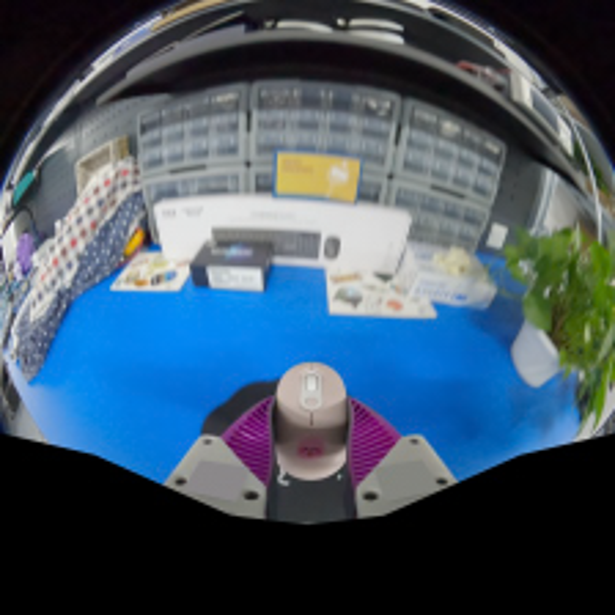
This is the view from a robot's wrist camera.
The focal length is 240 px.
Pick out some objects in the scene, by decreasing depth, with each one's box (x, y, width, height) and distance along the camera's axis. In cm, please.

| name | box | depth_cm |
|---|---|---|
| sticker sheet | [113, 253, 76, 38] | 46.7 |
| white keyboard box | [154, 195, 258, 80] | 45.2 |
| sticker sheet | [324, 269, 113, 49] | 45.2 |
| white tissue box | [398, 244, 99, 64] | 41.6 |
| small black box | [189, 242, 86, 49] | 40.6 |
| yellow box | [275, 151, 87, 52] | 37.6 |

